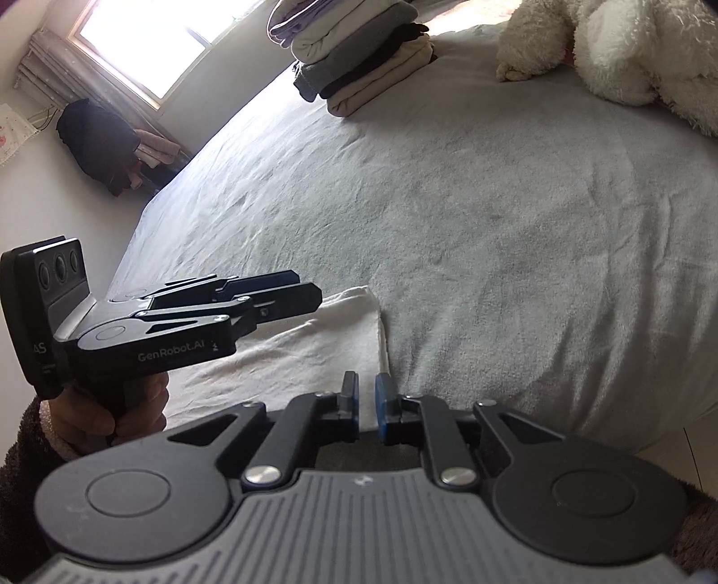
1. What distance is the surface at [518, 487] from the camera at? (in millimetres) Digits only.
49
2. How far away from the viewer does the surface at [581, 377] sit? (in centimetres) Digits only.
12.1
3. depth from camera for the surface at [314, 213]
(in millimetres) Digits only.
341
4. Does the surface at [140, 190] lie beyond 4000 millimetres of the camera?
no
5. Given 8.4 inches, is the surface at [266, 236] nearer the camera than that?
no
